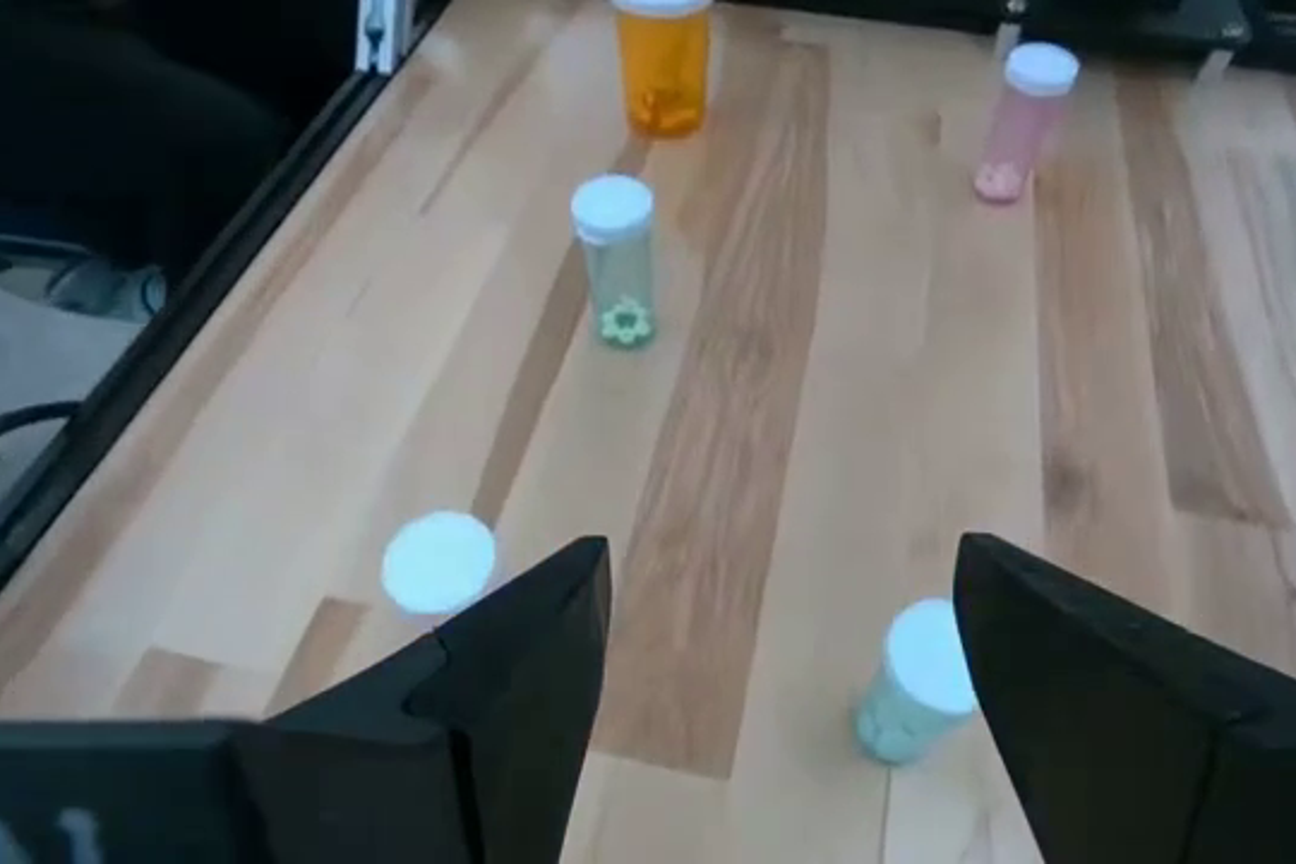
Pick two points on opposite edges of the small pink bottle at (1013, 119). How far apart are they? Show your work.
Real size ≈ 2.4 cm
Edge pixels: (994, 112), (1047, 133)
Size in the image = √((1047 - 994)² + (133 - 112)²) = 57 px
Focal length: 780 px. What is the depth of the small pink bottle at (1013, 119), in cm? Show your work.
Depth = focal length × real size / size in the image = 780 × 2.4 / 57 = 32.8 cm
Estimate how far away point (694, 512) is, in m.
0.260
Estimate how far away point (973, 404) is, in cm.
28.7
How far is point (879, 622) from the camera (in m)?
0.239
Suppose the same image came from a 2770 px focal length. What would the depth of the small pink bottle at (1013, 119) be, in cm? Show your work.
Depth = focal length × real size / size in the image = 2770 × 2.4 / 57 = 116.6 cm
